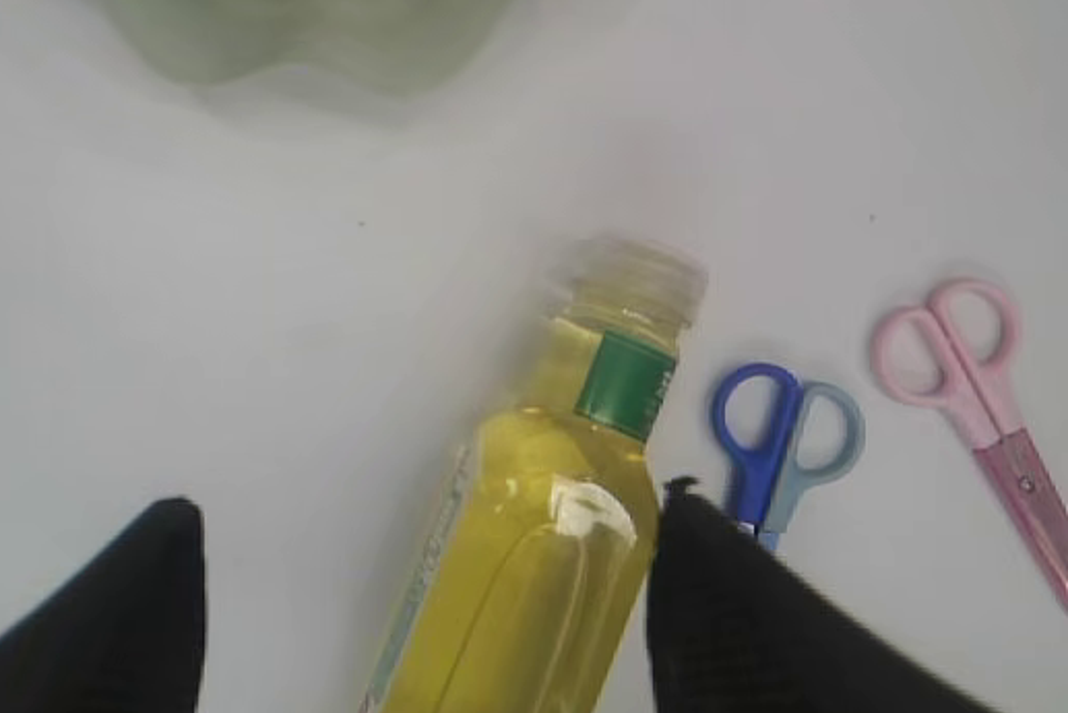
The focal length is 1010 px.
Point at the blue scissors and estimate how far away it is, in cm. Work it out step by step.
Location: (771, 480)
Edge pixels: (718, 388), (820, 484)
Span in pixels = sqrt((820 - 718)^2 + (484 - 388)^2) = 140 px
True span: about 4.7 cm
Depth = focal length * true span / span in pixels = 1010 * 4.7 / 140 = 33.9 cm
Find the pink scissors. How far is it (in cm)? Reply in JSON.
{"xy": [974, 391], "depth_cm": 35.0}
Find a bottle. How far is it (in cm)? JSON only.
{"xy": [505, 635], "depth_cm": 29.2}
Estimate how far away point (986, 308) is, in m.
0.355
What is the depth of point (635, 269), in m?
0.325
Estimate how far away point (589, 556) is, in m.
0.294
